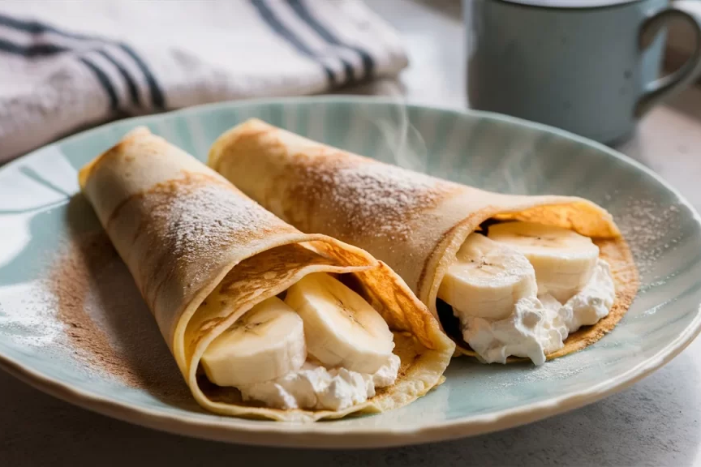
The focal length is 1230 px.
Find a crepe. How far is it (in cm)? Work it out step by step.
Pixel: (405, 212)
Opposite edges: (208, 156), (637, 281)
Span in the image = sqrt((637 - 208)^2 + (281 - 156)^2) = 447 px
Physical span: about 16.4 cm
Distance = focal length * physical span / span in the image = 1230 * 16.4 / 447 = 45.1 cm
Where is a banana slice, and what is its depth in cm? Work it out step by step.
Pixel: (341, 324)
Opposite edges: (298, 281), (382, 365)
Span in the image = sqrt((382 - 298)^2 + (365 - 281)^2) = 119 px
Physical span: about 3.8 cm
Distance = focal length * physical span / span in the image = 1230 * 3.8 / 119 = 39.3 cm
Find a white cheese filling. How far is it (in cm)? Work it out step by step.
Pixel: (321, 387)
Opposite edges: (243, 397), (394, 377)
Span in the image = sqrt((394 - 243)^2 + (397 - 377)^2) = 152 px
Physical span: about 4.7 cm
Distance = focal length * physical span / span in the image = 1230 * 4.7 / 152 = 38.0 cm
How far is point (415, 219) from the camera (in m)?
0.434
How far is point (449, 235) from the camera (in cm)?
42.2
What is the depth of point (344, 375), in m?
0.383
